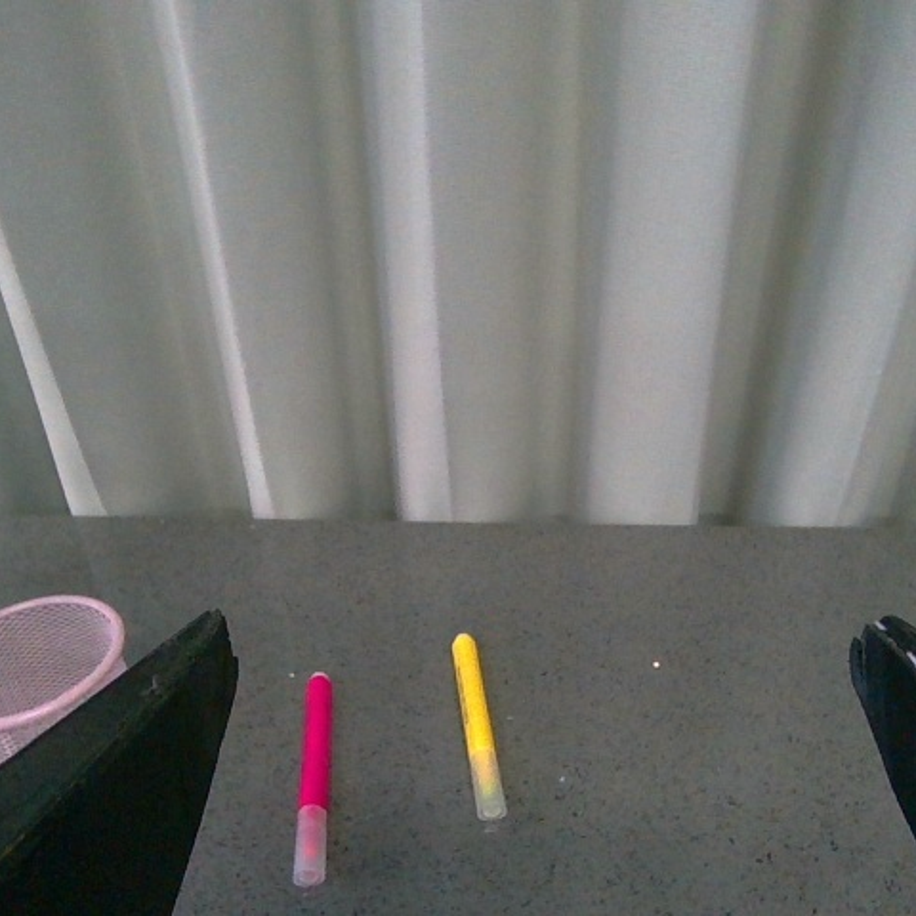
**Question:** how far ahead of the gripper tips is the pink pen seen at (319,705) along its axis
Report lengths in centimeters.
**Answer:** 24.9

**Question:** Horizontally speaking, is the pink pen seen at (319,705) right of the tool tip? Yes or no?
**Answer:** No

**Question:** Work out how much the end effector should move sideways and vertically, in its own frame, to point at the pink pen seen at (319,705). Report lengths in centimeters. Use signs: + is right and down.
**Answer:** (-10.0, 28.5)

